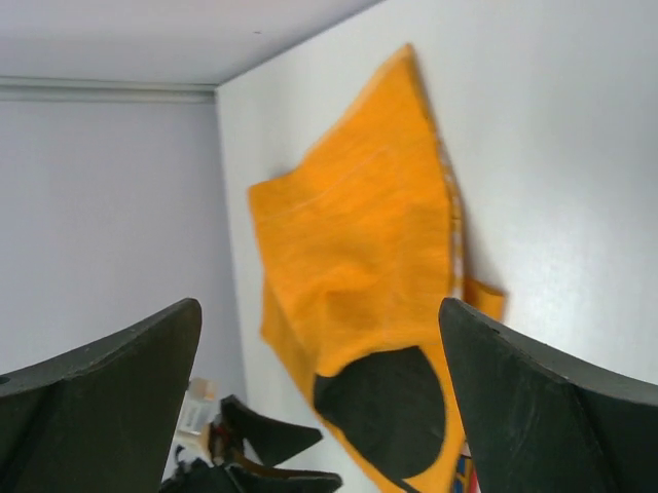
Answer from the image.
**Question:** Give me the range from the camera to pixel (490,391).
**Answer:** About 10.4 centimeters.

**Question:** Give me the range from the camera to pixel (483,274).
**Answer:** About 25.8 centimeters.

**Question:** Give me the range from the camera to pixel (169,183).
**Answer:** About 72.2 centimeters.

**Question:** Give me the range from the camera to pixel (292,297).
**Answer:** About 42.8 centimeters.

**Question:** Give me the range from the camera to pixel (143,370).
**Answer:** About 10.1 centimeters.

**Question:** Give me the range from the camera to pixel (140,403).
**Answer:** About 10.0 centimeters.

